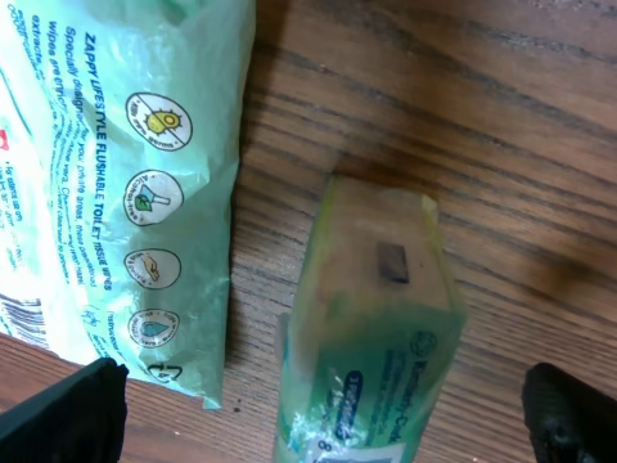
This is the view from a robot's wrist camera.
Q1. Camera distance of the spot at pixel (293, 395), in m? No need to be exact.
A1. roughly 0.07 m

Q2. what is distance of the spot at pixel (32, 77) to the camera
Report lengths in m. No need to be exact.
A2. roughly 0.08 m

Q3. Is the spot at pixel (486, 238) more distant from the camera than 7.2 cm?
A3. yes

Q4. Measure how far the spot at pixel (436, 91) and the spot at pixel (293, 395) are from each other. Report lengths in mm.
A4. roughly 68 mm

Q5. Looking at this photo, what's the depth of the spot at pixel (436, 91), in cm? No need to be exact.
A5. roughly 9 cm

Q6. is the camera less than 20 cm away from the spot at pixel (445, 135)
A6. yes

